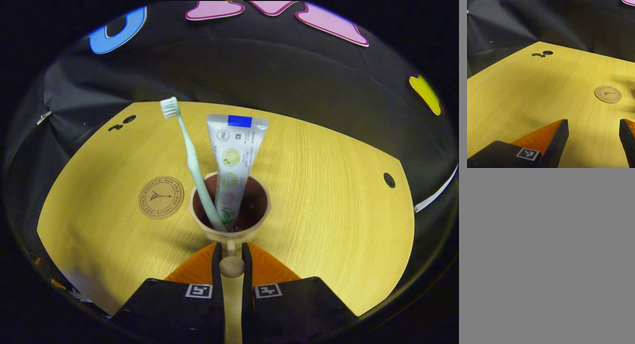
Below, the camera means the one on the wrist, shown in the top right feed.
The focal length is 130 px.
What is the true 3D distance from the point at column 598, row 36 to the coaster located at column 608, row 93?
about 37.4 cm

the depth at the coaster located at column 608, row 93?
about 37.9 cm

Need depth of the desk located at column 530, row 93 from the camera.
about 37.9 cm

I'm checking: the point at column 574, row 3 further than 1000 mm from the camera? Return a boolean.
false

